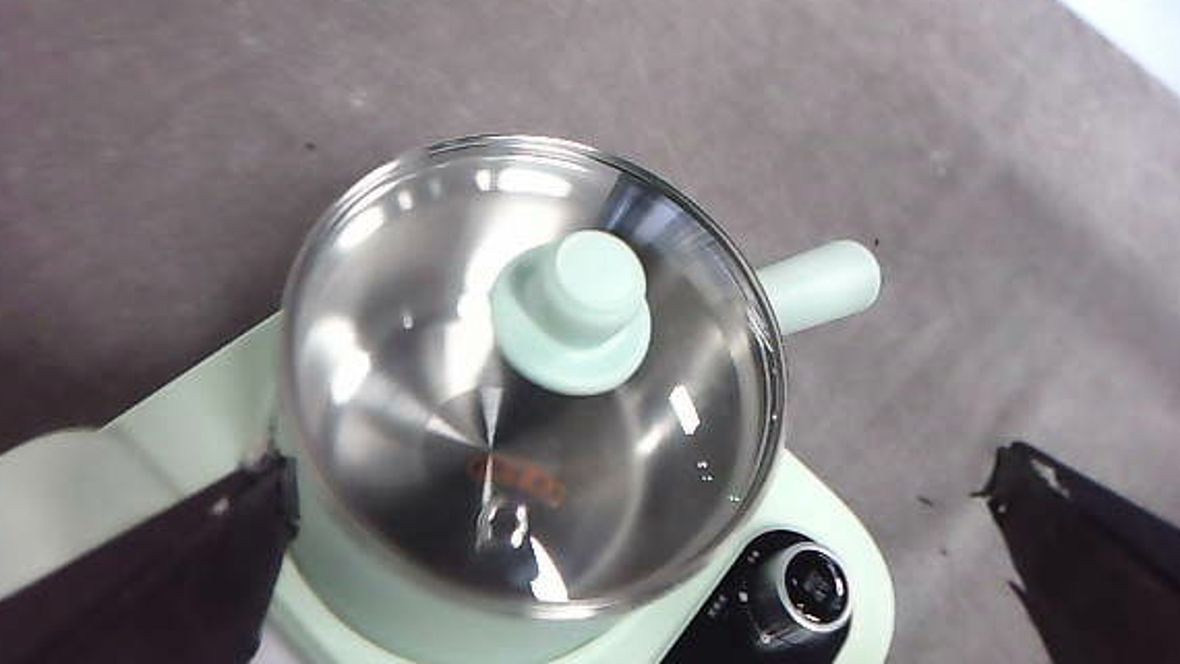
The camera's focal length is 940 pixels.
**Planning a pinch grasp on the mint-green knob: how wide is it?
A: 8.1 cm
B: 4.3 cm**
B

